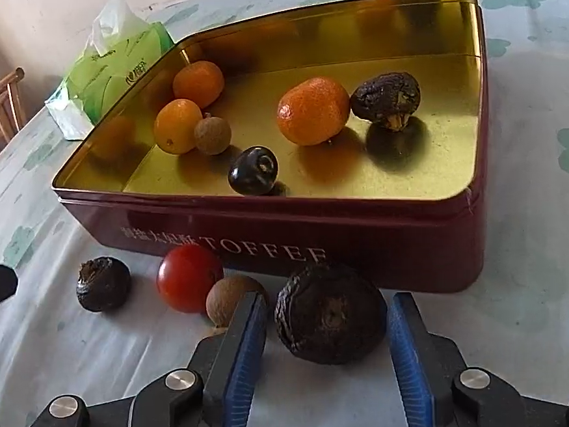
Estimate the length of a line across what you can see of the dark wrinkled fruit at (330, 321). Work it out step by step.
Physical size ≈ 3.4 cm
Edge pixels: (328, 363), (333, 264)
Size in the image = √((333 - 328)² + (363 - 264)²) = 99 px
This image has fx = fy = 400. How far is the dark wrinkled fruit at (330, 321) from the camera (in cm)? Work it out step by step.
Distance from the camera = focal length × physical size / size in the image = 400 × 3.4 / 99 = 13.7 cm
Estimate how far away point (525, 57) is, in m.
0.230
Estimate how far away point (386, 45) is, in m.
0.260
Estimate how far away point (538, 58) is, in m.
0.226
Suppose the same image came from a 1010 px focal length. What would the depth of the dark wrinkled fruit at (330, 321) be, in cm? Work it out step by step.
Distance from the camera = focal length × physical size / size in the image = 1010 × 3.4 / 99 = 34.7 cm
